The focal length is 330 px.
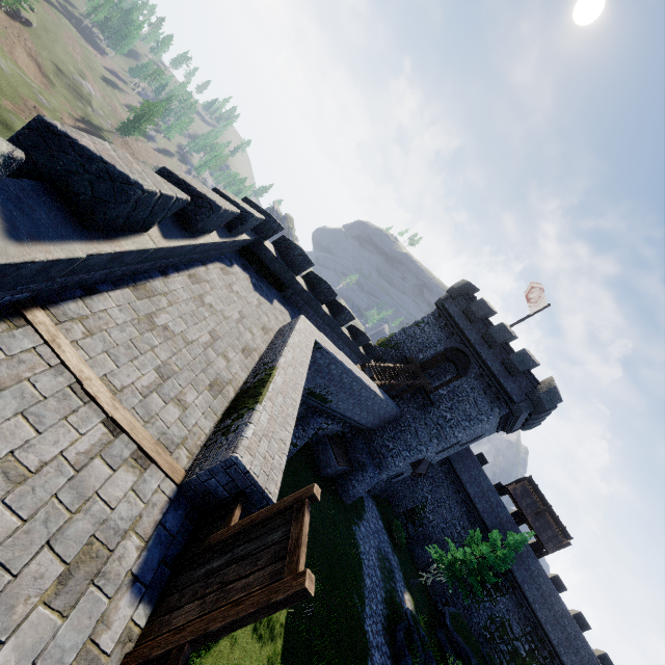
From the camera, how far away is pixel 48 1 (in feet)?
256

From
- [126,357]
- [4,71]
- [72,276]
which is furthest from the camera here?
[4,71]

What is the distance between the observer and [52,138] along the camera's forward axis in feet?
12.4

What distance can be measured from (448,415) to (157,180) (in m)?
24.8

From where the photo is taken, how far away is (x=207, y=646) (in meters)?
10.6

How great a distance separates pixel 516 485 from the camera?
33781mm

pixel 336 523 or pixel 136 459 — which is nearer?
pixel 136 459

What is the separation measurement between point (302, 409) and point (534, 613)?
2971 cm

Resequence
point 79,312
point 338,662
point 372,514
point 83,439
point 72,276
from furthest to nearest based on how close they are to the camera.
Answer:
point 372,514 → point 338,662 → point 79,312 → point 72,276 → point 83,439

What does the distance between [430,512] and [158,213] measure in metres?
39.1

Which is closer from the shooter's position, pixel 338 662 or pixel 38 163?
pixel 38 163

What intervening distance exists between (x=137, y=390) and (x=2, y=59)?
8424cm

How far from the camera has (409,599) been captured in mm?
25844

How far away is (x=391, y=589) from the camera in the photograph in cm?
2380

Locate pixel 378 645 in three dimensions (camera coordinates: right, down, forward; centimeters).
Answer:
(248, 1683, 1786)

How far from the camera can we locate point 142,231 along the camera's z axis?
5.19 metres

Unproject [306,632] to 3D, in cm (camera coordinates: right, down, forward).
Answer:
(-108, 1227, 1361)

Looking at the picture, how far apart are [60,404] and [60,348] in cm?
74

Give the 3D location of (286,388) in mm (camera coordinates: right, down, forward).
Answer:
(-1009, 1213, 7254)

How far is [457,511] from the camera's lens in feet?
113

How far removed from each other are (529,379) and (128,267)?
2538cm

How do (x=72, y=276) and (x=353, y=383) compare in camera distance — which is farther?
(x=353, y=383)

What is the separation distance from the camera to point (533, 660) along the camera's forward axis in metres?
28.3
